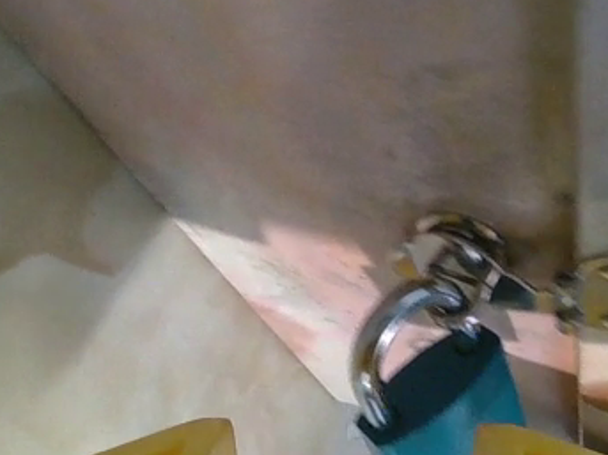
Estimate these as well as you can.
padlock pixel - (445,418)
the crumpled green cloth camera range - Not in the image.
